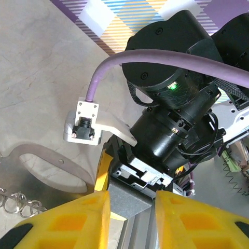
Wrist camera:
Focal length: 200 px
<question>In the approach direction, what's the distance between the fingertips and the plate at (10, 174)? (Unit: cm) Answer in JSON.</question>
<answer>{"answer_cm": 12.3}</answer>
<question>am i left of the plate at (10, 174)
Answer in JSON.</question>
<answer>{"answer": false}</answer>
